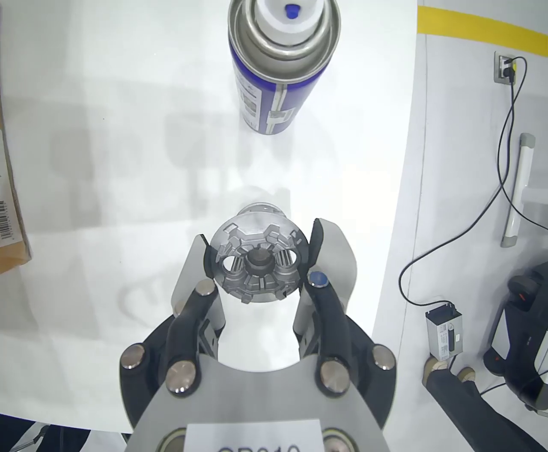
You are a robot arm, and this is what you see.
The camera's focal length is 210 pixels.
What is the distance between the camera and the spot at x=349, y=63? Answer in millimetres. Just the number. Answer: 167
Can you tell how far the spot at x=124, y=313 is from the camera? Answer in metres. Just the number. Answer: 0.214
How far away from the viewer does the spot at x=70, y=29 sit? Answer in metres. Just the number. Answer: 0.149
